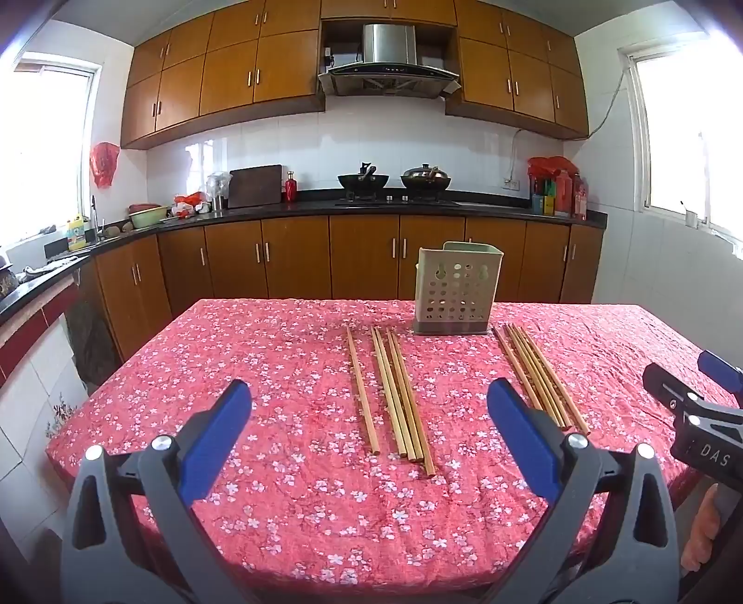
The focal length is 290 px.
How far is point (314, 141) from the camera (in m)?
1.80
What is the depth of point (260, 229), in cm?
147.3
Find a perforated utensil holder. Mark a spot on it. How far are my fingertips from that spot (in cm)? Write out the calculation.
Where the fingertips would meet: pixel (370, 377), depth ≈ 13.1 cm
Perforated utensil holder: pixel (458, 278), depth ≈ 42.4 cm
Forward = object depth − fingertip depth = 42.4 − 13.1 = 29.3 cm
Right of the fingertips ≈ 13.5 cm
Down from the fingertips ≈ -7.4 cm
Total distance = √(forward² + right² + down²) = √(29.3² + 13.5² + (-7.4)²) = 33.1 cm
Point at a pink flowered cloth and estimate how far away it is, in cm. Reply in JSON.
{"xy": [303, 508], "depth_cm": 18.4}
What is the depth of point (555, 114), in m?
1.40
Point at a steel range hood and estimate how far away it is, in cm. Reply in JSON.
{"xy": [390, 70], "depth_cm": 126.3}
